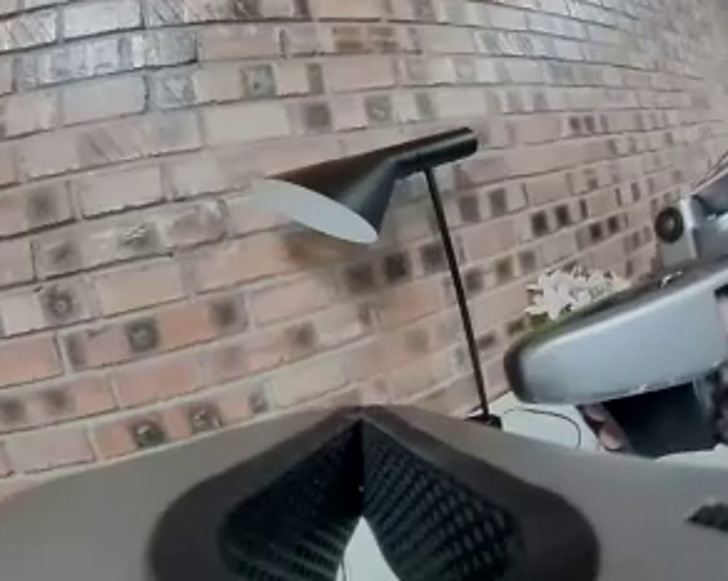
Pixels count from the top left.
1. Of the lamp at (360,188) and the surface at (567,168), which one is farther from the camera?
surface at (567,168)
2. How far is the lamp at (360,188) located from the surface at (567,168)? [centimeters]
55.3
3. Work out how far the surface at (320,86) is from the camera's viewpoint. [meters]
0.483
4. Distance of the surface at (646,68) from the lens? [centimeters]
85.0
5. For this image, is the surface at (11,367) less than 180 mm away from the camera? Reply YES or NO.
NO.
